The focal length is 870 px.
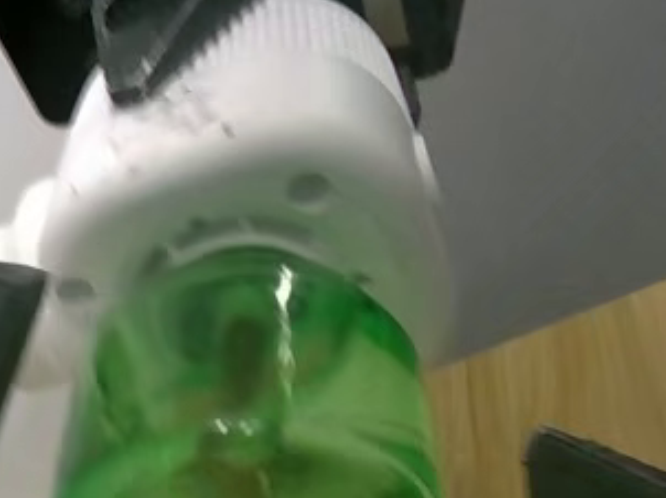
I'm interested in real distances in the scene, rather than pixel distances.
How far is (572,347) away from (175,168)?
510mm

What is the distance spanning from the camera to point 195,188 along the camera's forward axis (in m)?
0.108

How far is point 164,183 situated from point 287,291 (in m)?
0.020

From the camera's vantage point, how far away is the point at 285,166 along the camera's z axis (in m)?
0.109

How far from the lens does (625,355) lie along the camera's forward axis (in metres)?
0.537

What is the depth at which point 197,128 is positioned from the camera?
110 millimetres

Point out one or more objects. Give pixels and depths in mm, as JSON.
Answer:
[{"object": "heater", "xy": [250, 150], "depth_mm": 108}]

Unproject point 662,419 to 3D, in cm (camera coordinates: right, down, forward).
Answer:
(17.4, 9.2, 47.4)

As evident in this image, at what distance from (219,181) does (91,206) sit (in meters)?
0.017

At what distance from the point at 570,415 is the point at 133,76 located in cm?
46.1

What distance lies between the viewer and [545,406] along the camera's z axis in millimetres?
555

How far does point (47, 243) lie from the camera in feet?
0.370

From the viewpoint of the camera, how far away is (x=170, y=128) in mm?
112

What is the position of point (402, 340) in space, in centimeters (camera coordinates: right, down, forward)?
(0.9, 1.2, 11.5)

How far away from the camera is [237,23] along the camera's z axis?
0.128m
